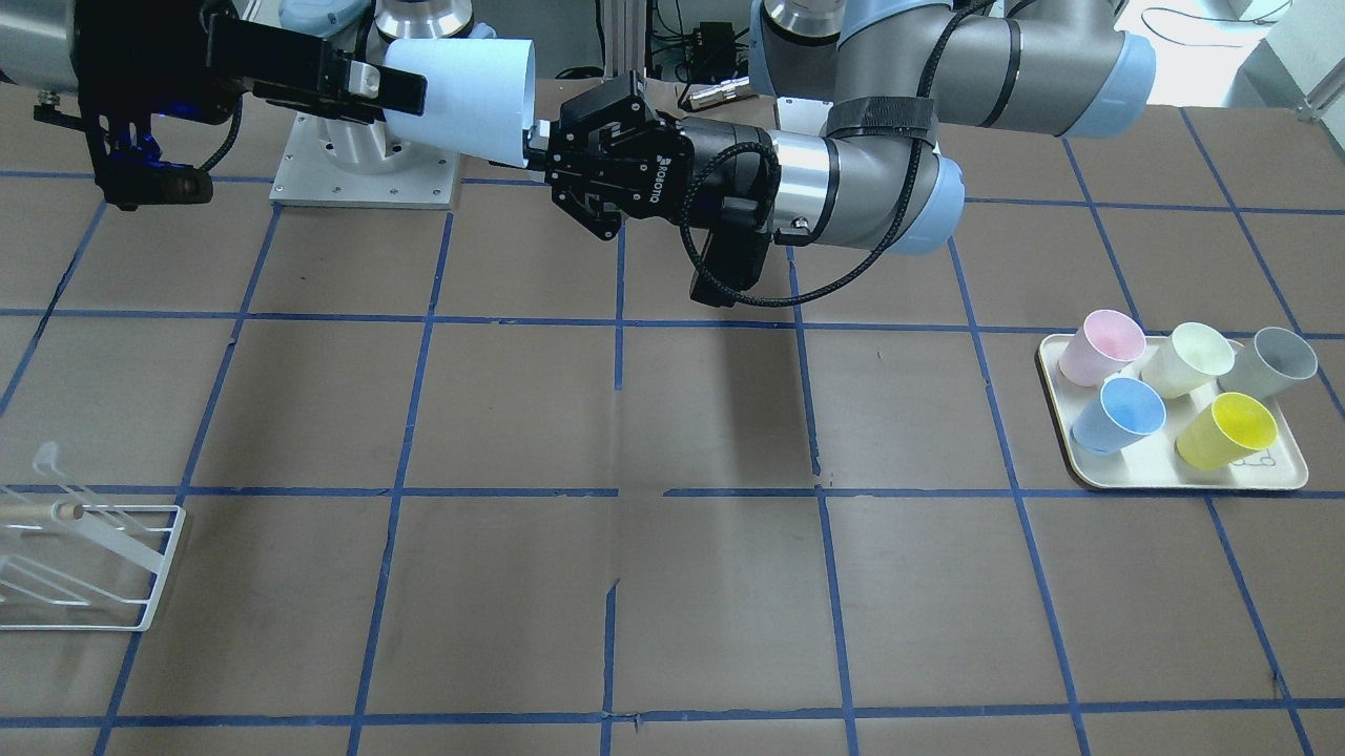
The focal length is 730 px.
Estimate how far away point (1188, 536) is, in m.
0.862
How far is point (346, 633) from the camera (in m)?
0.762
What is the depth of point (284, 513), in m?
0.826
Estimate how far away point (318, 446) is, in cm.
86.4
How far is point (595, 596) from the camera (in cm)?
79.3
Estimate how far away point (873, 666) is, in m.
0.768
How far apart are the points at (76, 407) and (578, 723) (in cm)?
70.3
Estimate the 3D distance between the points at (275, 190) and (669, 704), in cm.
87.6
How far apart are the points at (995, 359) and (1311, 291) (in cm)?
50.9
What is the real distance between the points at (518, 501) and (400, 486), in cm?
13.7
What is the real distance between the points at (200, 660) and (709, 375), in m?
0.630
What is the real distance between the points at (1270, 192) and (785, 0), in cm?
85.7
